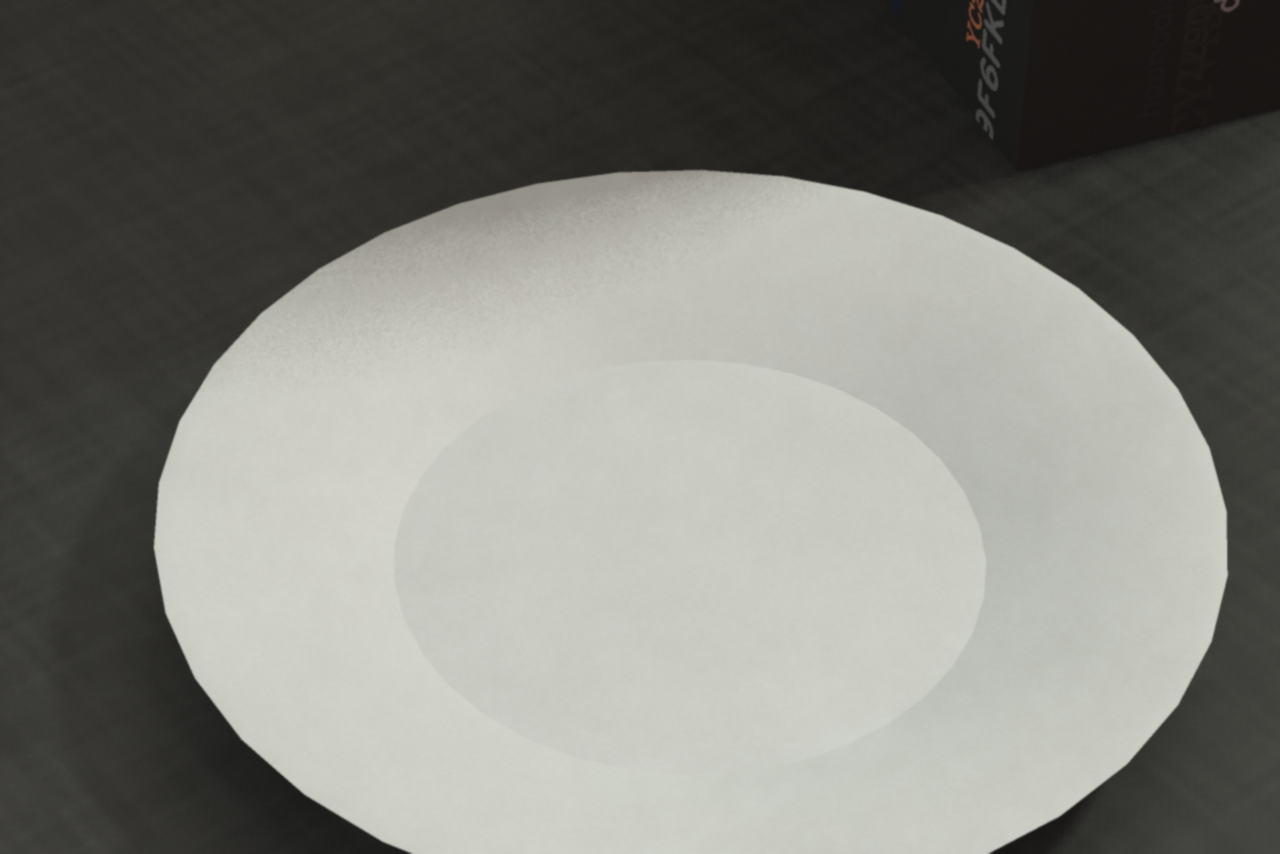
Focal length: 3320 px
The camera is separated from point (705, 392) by 54.7 cm.
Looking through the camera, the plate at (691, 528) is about 52.3 cm away.
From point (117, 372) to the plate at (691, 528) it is 10.4 cm.
